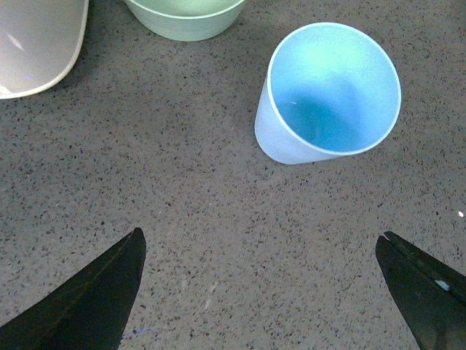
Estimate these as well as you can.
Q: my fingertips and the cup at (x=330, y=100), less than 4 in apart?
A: No
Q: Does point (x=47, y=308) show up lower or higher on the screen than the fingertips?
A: Lower
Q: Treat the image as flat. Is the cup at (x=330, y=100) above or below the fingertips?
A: Above
